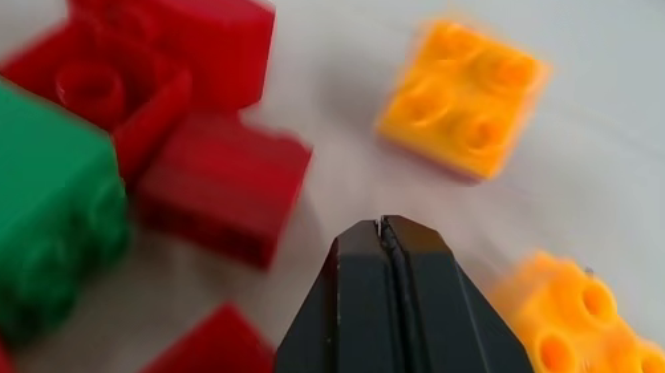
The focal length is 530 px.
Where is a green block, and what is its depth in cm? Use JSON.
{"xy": [31, 187], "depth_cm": 8.5}
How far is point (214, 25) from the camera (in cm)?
11.7
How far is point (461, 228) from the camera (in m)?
0.14
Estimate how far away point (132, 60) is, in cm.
12.1
